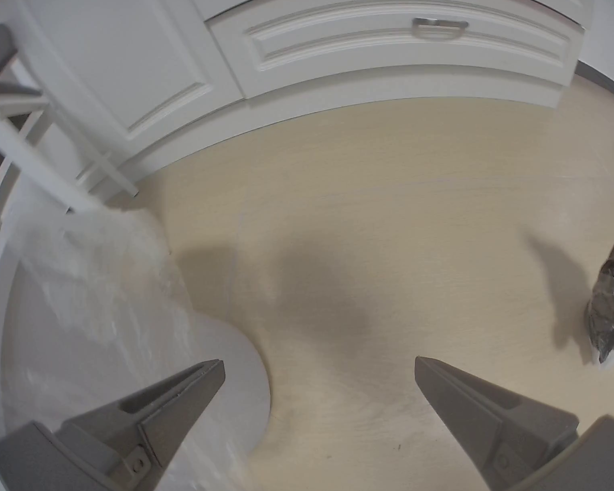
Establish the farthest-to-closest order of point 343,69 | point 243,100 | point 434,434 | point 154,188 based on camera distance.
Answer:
point 154,188 → point 243,100 → point 343,69 → point 434,434

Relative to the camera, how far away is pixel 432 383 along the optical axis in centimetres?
6.8

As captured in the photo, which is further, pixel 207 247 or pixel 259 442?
pixel 207 247

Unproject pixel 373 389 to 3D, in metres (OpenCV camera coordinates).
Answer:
(0.068, 0.148, 0.179)

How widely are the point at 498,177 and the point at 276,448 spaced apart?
47.9 cm

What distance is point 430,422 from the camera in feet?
0.47

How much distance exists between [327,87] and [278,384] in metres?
0.53

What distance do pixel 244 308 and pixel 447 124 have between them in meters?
0.47

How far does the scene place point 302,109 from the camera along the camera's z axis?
0.43 metres

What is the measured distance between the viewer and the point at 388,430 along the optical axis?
0.504 feet

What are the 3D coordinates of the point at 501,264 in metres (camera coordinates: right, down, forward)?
(0.236, 0.019, 0.191)

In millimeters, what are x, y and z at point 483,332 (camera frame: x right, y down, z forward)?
(190, 91, 168)

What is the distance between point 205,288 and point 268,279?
4.22 inches

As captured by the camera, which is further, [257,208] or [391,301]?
[257,208]

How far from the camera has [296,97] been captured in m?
0.40

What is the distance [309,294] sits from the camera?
24.8cm

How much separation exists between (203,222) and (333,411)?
1.183 ft

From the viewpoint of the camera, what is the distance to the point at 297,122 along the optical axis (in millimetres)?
434

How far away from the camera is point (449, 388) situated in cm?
5.6

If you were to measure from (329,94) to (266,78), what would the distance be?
13.5 cm

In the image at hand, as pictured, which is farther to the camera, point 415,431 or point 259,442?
point 259,442

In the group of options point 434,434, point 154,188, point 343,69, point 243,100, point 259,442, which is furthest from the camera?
point 154,188

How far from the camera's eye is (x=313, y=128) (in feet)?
1.33
